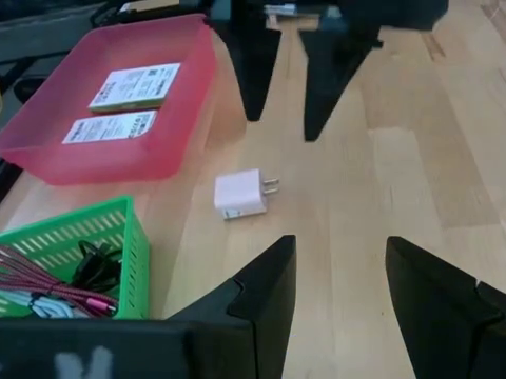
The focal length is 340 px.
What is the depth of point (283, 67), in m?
0.48
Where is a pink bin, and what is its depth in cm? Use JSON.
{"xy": [118, 161], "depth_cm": 35.0}
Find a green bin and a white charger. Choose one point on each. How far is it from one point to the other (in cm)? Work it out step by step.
Green bin: pixel (55, 262), depth ≈ 30.7 cm
White charger: pixel (241, 195), depth ≈ 30.9 cm
Gap across the image ≈ 18.1 cm
Depth gap = 30.9 - 30.7 = 0.2 cm
Straight-line distance = sqrt(gap across the image^2 + depth gap^2) = sqrt(18.1^2 + 0.2^2) = 18.1 cm
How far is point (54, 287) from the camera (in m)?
0.27
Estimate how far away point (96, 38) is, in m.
0.50
